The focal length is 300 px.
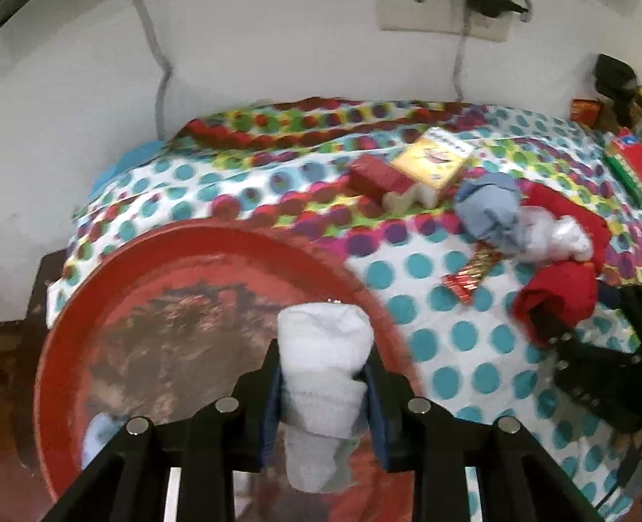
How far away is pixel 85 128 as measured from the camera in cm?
30.1

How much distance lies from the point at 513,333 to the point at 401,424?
0.622 ft

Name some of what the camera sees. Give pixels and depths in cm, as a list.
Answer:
- round red tray [171,271]: 25.8 cm
- rolled white sock [322,359]: 10.6 cm

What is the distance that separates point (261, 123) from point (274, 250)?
20.3 cm

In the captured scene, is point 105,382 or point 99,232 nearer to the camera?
point 105,382

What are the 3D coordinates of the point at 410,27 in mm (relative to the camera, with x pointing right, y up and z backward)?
(103, 271, -261)

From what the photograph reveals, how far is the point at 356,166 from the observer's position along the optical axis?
10.49 inches

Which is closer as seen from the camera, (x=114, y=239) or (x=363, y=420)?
(x=363, y=420)

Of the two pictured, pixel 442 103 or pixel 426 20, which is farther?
pixel 442 103

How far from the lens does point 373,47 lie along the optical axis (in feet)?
0.944

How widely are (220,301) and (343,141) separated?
21.4 cm

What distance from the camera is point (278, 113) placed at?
34.4cm

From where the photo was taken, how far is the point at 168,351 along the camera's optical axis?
22.0 cm

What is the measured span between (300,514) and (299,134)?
0.379 meters

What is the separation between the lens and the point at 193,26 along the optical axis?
0.770ft

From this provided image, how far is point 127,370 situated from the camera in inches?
8.34

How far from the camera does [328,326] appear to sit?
0.120 m

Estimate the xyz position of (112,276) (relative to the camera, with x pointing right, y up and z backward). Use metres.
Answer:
(-0.198, -0.014, -0.236)
